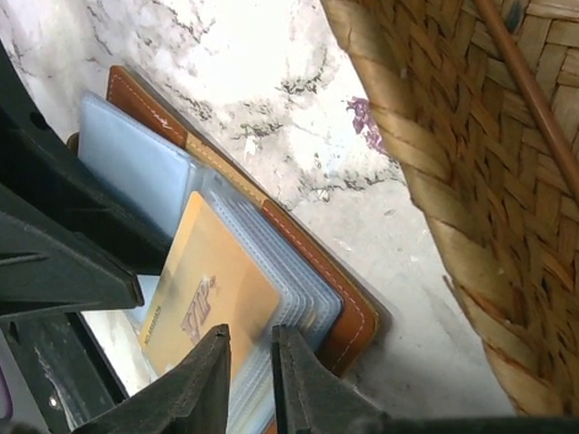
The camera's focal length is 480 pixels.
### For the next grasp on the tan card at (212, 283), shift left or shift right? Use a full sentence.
In this image, the tan card at (212, 283) sits on the gripper's left.

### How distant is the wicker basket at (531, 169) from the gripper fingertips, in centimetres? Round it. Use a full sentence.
The wicker basket at (531, 169) lies roughly 9 cm from the fingertips.

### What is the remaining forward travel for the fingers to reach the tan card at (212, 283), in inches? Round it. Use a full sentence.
Measured along the approach axis, the fingertips are short of the tan card at (212, 283) by 1 in.

